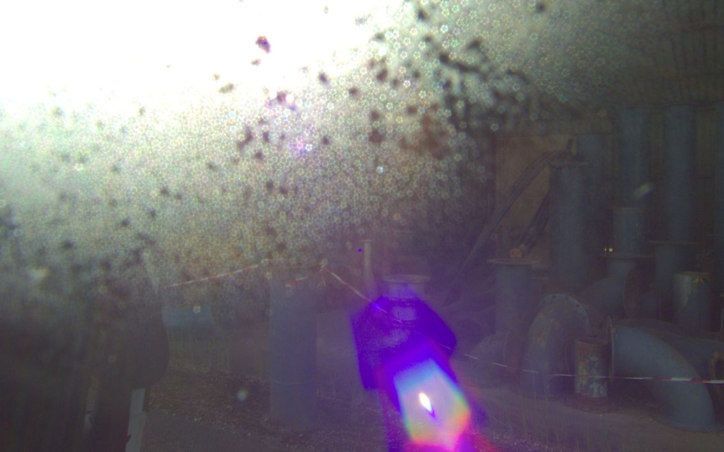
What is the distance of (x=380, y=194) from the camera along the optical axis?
20554 millimetres

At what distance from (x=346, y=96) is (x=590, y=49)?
7424 mm

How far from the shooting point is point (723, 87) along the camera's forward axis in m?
14.3

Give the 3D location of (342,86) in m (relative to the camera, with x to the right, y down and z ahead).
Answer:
(-0.55, -3.75, 15.98)

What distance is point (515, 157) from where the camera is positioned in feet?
38.3

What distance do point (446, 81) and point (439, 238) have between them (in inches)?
195

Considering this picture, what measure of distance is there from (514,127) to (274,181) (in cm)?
768

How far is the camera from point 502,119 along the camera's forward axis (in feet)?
60.0

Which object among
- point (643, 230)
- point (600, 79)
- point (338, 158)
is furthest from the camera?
point (338, 158)

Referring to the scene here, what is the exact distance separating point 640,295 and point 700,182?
1730mm

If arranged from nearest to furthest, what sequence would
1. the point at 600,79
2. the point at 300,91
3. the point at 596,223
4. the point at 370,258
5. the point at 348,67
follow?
the point at 596,223 < the point at 370,258 < the point at 600,79 < the point at 348,67 < the point at 300,91

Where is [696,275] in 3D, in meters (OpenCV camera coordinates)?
(3.28, 0.46, 5.91)

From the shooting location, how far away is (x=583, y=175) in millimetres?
6244

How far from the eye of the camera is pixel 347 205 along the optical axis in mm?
19095

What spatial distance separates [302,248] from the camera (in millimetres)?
8578

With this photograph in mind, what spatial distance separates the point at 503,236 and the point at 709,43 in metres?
5.47

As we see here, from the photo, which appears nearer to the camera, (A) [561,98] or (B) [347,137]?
(A) [561,98]

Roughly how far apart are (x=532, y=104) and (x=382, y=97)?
14.2 ft

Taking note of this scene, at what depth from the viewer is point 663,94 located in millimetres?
15065

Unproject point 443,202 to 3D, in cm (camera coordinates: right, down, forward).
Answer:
(223, -63, 1593)

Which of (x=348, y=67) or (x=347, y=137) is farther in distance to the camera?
(x=347, y=137)

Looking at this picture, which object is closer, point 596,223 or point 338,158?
point 596,223

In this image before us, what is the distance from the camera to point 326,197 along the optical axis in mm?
17970
